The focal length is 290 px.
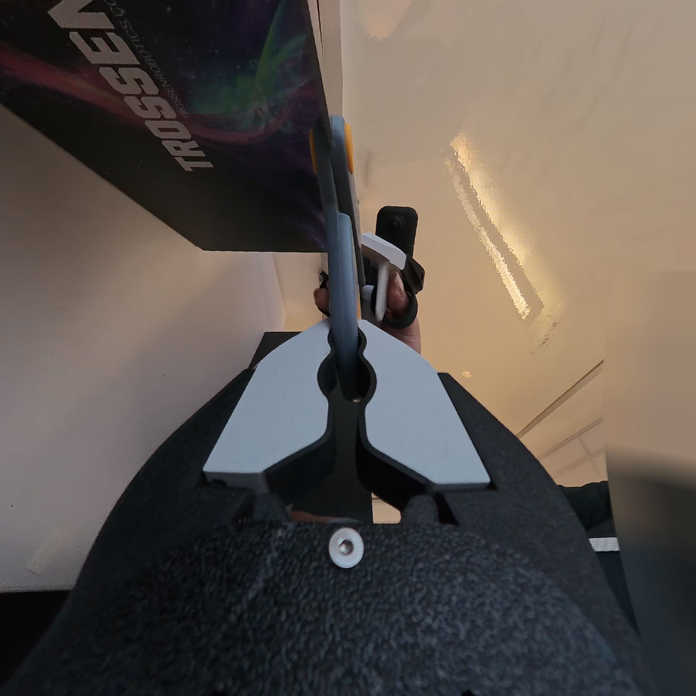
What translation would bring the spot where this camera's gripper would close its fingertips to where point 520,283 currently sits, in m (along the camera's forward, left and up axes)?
(0.800, -0.556, 0.197)

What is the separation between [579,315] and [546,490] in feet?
4.226

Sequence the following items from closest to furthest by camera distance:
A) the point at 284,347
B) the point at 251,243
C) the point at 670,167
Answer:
the point at 284,347, the point at 251,243, the point at 670,167

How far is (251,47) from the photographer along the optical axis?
15.2 cm

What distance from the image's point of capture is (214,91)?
17.7 cm

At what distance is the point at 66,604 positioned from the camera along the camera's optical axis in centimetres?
4.6

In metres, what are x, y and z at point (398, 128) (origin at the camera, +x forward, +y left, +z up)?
(0.626, -0.108, 0.470)

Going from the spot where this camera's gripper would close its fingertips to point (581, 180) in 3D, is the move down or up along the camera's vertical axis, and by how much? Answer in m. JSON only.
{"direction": "up", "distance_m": 0.392}

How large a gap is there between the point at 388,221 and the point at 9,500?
387 mm

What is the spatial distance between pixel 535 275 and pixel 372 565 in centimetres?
108.0

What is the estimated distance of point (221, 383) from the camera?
525 mm

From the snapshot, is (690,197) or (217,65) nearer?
(217,65)

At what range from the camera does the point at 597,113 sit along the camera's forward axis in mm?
602

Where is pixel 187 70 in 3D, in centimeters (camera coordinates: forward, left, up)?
(16.5, 9.0, 15.6)

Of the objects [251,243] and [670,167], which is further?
[670,167]

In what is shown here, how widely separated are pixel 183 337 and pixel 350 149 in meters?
0.365

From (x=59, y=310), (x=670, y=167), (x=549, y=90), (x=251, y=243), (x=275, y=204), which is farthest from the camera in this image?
(x=670, y=167)

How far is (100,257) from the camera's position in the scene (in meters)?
0.270

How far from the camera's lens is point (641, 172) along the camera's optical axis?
68.8cm

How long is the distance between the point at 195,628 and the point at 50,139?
0.339m

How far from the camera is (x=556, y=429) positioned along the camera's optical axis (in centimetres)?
183.3

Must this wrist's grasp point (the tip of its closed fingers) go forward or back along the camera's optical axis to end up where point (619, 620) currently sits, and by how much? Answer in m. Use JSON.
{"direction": "back", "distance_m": 0.098}

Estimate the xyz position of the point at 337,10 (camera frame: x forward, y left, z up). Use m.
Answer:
(0.377, 0.014, 0.435)

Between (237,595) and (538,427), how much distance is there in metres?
2.168

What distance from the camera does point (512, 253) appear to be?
858 millimetres

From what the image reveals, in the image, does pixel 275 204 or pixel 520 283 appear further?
pixel 520 283

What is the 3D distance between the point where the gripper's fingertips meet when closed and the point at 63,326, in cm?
24.5
